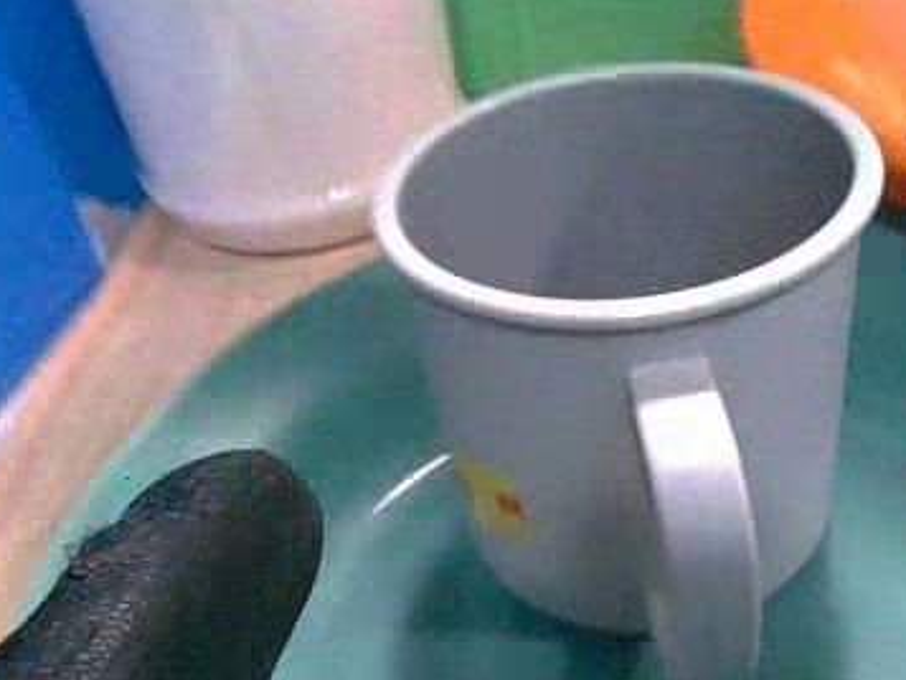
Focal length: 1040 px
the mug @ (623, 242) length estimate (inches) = 4.0
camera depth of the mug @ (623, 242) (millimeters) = 205
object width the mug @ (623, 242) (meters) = 0.070
